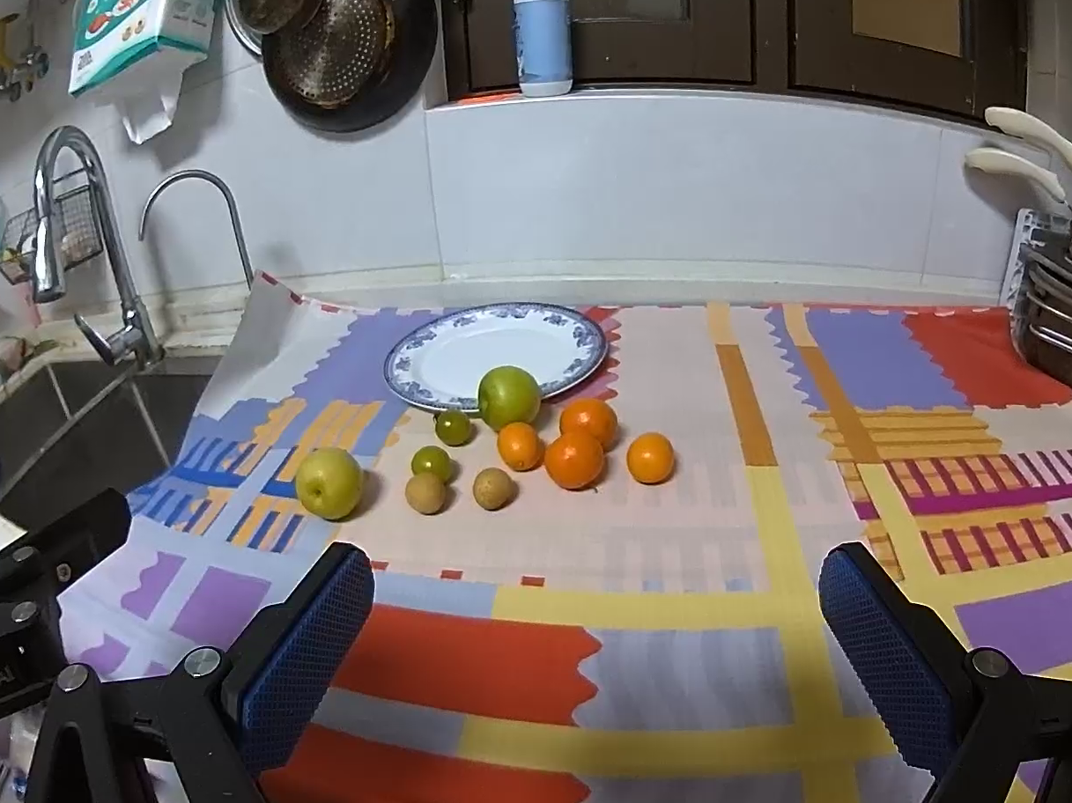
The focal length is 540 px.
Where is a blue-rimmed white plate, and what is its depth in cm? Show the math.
Pixel: (439, 364)
Endpoints: (384, 377), (603, 334)
Span in pixels = √((603 - 384)² + (377 - 334)²) = 223 px
Physical span ≈ 22.0 cm
Depth = focal length × physical span / span in pixels = 540 × 22.0 / 223 = 53.3 cm
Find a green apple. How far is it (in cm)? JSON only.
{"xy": [327, 479], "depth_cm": 32.4}
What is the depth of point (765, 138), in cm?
52.0
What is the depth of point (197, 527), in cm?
32.4
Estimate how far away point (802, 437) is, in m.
0.41
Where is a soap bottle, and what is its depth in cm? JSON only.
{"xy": [543, 3], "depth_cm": 46.3}
